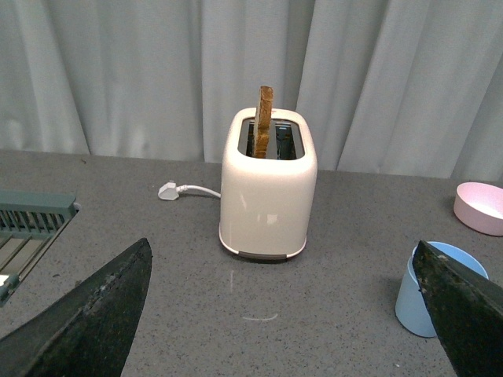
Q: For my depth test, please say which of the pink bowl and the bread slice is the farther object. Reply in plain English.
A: Seen from the camera, of the pink bowl and the bread slice the further one is the pink bowl.
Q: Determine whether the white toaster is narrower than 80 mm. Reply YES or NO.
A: NO
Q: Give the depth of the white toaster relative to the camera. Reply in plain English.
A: Looking through the camera, the white toaster is about 413 mm away.
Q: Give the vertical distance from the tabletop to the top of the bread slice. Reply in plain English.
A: Measured up from the tabletop, the highest point of the bread slice is at 239 mm.
